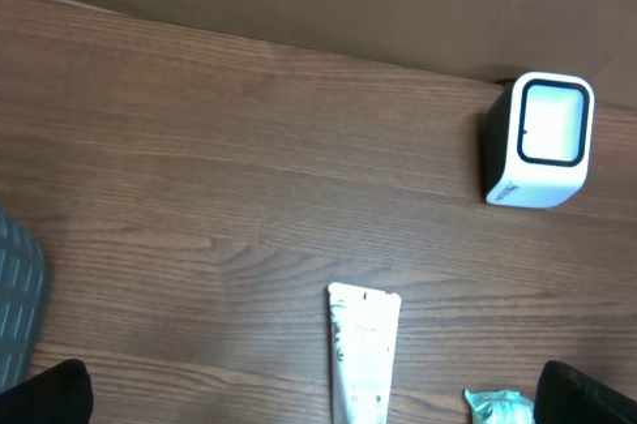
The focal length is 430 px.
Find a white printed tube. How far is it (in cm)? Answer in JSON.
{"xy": [364, 307], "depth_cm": 42.0}
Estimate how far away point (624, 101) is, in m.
0.53
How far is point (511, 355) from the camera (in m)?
0.43
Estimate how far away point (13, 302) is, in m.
0.33
